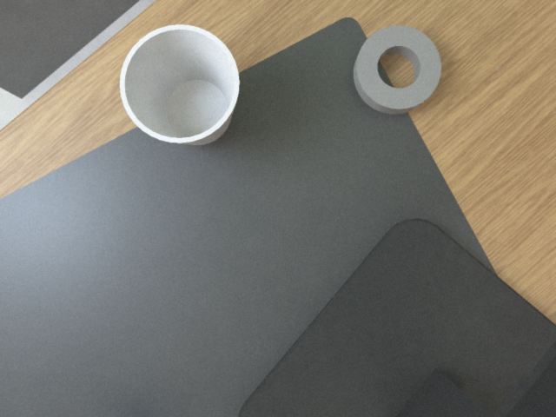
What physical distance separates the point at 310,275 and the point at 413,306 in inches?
3.13

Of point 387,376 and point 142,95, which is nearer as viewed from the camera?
point 142,95

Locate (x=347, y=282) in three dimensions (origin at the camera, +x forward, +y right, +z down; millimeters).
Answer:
(445, 52, 56)

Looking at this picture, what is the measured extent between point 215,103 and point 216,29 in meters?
0.06

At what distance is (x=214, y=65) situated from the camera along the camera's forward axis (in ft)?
1.37

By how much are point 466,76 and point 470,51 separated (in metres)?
0.02

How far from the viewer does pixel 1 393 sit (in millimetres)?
451

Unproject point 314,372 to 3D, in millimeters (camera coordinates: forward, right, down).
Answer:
(441, 27, 121)

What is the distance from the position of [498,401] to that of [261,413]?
175 mm

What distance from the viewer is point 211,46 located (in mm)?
390

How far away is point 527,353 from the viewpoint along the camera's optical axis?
44.1cm

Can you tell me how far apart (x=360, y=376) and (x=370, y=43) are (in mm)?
248

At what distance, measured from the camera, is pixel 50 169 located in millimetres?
459

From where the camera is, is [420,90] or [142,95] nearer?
[142,95]

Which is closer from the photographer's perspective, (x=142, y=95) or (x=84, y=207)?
(x=142, y=95)

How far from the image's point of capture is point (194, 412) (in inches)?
17.70

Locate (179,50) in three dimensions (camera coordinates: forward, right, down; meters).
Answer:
(0.408, -0.068, -0.108)

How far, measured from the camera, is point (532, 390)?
286mm

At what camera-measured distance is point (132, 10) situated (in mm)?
1078

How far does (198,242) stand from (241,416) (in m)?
0.13

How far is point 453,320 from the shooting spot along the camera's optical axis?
44.2 cm
